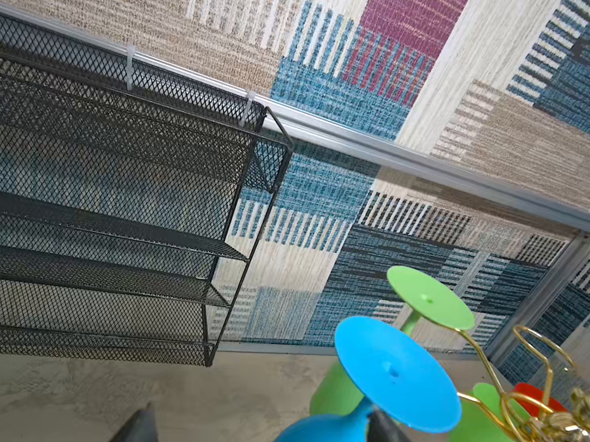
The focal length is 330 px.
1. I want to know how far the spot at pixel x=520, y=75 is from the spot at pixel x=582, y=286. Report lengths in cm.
51.5 centimetres
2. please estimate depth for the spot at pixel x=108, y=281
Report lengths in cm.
42.3 centimetres
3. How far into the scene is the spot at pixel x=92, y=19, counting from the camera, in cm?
34.2 centimetres
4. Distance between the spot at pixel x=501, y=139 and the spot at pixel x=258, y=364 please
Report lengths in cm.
54.7 centimetres
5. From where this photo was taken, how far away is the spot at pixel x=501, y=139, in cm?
60.9 centimetres
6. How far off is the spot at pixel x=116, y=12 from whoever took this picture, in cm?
34.7 centimetres
